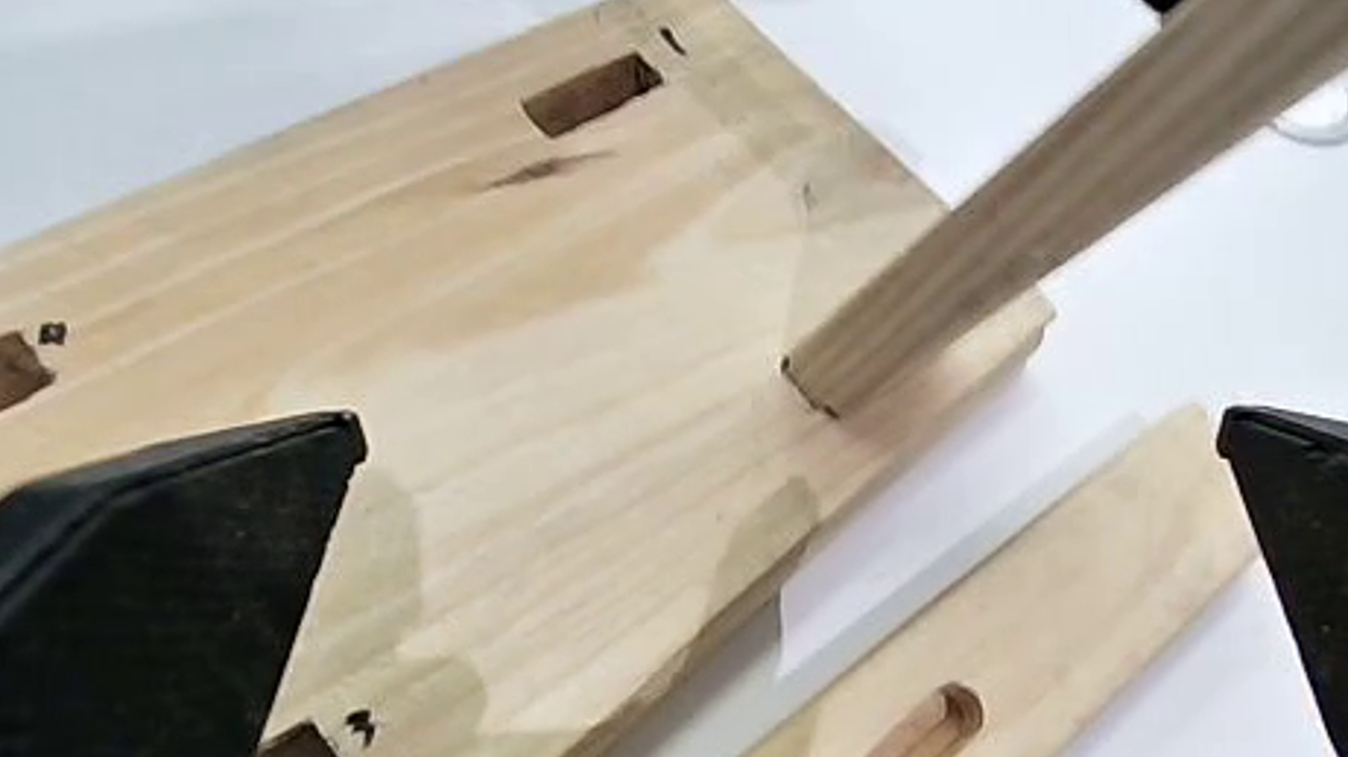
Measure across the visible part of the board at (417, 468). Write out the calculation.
Real size: about 14.6 cm
Opposite edges: (193, 174), (616, 730)
Apparent size = sqrt((616 - 193)^2 + (730 - 174)^2) = 699 px
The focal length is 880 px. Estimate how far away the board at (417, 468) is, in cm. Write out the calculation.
Distance from the camera = focal length * real size / apparent size = 880 * 14.6 / 699 = 18.4 cm
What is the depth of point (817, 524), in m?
0.183
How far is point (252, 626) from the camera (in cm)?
7.9
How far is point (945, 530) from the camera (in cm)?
21.1
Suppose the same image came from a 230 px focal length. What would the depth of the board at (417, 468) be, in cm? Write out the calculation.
Distance from the camera = focal length * real size / apparent size = 230 * 14.6 / 699 = 4.8 cm
